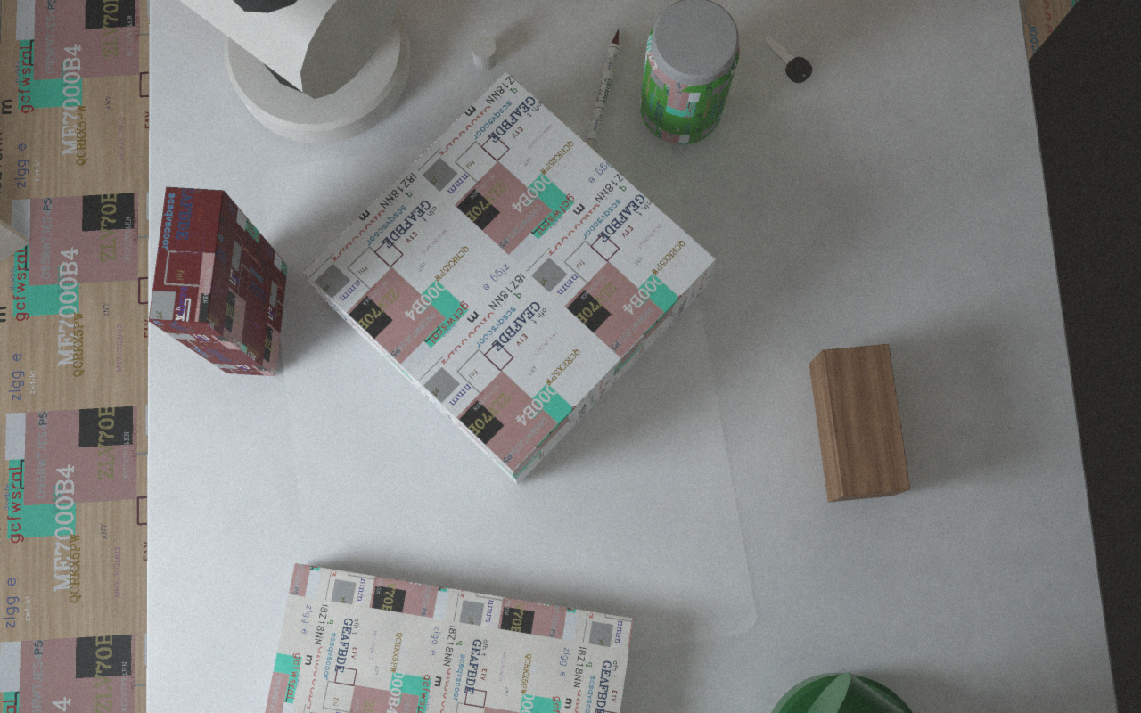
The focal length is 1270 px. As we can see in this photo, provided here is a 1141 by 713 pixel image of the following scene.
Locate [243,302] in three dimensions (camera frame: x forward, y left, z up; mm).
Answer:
(857, 220, 36)

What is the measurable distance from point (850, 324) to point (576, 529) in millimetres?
259

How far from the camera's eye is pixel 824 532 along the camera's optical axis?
3.065 feet

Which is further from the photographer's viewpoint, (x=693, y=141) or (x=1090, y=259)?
(x=1090, y=259)

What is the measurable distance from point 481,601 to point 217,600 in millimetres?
198

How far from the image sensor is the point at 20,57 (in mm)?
1806

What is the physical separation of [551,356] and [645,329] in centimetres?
6.8

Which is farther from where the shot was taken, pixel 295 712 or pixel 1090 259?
pixel 1090 259

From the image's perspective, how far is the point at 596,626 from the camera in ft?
2.909

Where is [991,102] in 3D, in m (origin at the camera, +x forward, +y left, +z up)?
(0.998, -0.331, 0.199)

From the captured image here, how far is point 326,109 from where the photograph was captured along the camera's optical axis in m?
0.962

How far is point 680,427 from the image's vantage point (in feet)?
3.114

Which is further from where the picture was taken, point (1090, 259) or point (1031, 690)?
point (1090, 259)

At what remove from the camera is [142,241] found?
1.754m

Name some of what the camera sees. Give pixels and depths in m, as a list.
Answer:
- cap [484, 53]: 0.983 m
- jar [688, 70]: 0.867 m

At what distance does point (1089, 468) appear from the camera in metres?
1.260

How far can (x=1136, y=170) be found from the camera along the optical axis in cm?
112.1

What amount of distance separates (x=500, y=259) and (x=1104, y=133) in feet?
2.085
